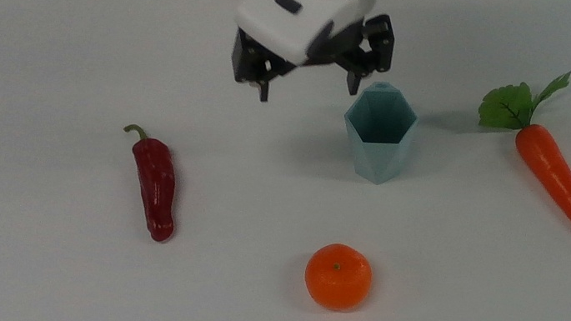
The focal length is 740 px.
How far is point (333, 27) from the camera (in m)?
0.59
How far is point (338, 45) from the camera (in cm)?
64.1
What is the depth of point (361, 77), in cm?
75.0
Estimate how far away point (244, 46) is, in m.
0.66
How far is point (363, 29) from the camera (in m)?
0.69
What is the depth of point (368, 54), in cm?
73.5
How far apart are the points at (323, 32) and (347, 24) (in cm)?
4.4
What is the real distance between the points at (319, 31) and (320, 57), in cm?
13.1
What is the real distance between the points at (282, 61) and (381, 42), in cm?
9.4
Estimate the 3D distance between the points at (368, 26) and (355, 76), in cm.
6.5
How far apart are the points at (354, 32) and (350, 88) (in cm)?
12.2
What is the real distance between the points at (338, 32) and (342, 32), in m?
0.004
